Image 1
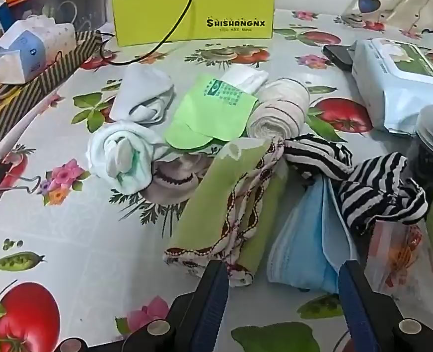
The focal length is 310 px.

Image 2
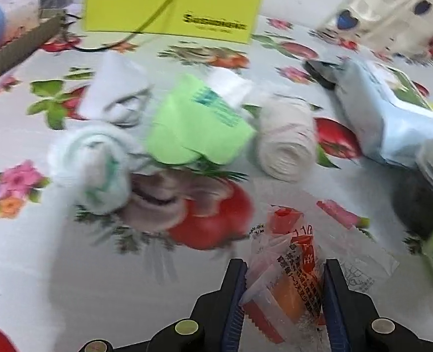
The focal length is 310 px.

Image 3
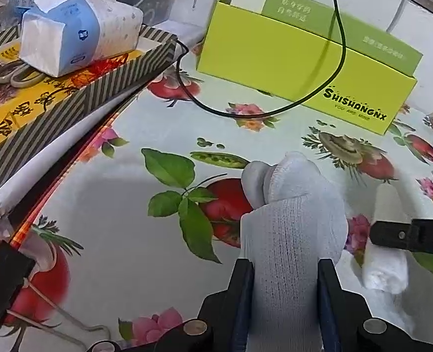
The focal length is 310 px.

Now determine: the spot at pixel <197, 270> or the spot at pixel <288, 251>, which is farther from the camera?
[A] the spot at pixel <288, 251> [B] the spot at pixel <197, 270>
[B]
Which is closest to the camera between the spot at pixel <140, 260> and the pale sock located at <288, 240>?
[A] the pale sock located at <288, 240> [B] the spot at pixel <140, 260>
[A]
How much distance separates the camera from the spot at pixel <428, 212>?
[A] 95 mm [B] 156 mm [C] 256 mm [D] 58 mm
[C]
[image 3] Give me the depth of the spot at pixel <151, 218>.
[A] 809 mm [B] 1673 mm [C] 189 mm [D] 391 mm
[C]
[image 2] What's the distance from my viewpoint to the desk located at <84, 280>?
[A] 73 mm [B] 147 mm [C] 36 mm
[B]
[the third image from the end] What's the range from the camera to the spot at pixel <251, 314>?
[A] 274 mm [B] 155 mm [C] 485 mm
[B]
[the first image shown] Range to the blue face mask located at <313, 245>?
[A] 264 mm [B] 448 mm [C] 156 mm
[C]
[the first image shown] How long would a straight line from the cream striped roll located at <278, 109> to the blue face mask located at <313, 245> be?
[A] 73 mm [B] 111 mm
[B]
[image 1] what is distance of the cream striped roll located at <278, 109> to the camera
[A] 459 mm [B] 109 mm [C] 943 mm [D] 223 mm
[D]
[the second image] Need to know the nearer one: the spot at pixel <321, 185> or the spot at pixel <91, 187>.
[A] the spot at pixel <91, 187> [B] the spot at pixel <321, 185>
[A]
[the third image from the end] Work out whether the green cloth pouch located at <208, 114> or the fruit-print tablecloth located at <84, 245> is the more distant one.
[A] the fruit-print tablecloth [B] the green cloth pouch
[B]
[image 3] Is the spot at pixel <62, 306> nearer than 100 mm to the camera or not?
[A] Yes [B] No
[B]
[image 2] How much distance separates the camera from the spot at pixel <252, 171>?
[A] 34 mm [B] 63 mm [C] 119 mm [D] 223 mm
[D]
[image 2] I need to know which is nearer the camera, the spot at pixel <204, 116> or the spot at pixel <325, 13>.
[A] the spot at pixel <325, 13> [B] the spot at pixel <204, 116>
[B]
